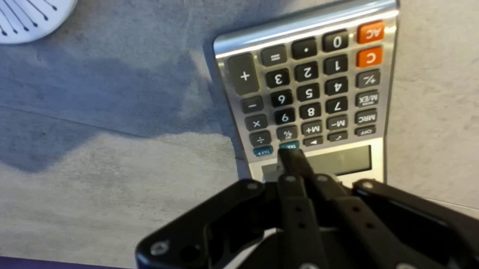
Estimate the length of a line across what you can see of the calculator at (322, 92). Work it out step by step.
Real size ≈ 10.3 cm
Edge pixels: (225, 92), (390, 92)
Size in the image = 390 − 225 = 165 px
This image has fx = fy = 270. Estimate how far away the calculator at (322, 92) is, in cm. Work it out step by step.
Depth = focal length × real size / size in the image = 270 × 10.3 / 165 = 16.9 cm
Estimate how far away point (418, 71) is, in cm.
17.8
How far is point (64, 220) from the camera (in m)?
0.27
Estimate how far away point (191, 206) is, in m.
0.26
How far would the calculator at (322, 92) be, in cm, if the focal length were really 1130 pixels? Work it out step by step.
Depth = focal length × real size / size in the image = 1130 × 10.3 / 165 = 70.5 cm
